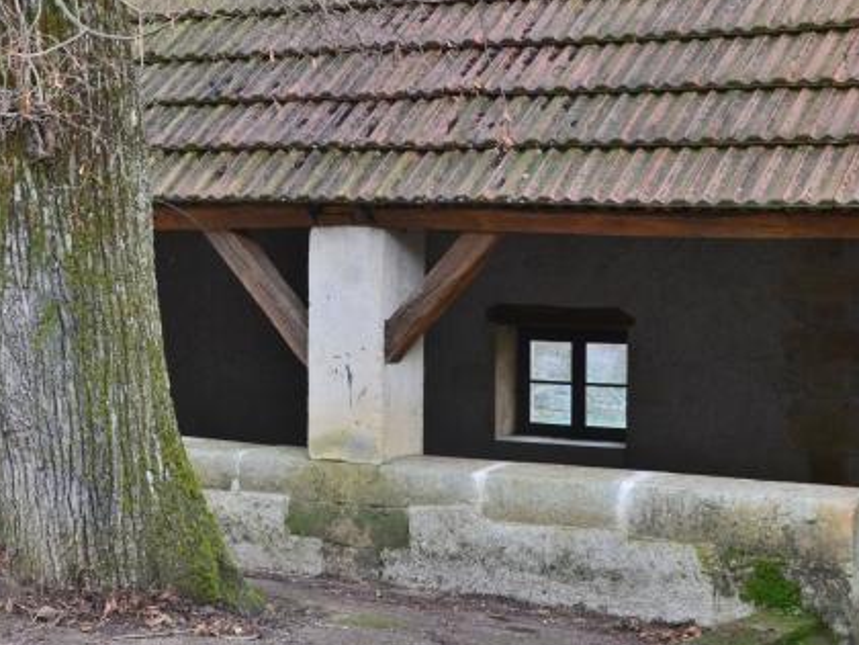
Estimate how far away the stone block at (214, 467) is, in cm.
901.6
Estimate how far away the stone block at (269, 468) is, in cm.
888.3
